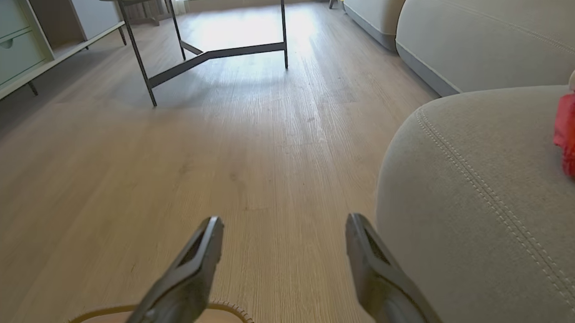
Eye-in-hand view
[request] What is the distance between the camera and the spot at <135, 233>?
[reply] 29.8 inches
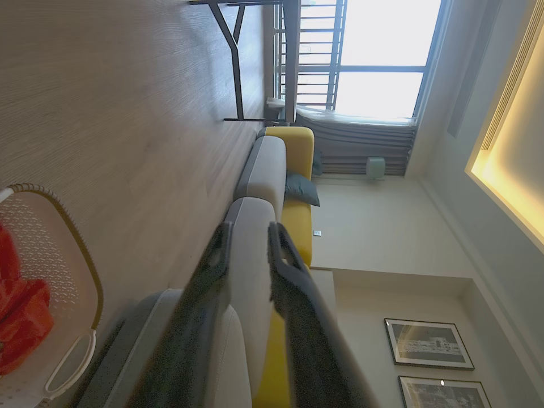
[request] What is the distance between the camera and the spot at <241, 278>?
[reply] 54.6 inches
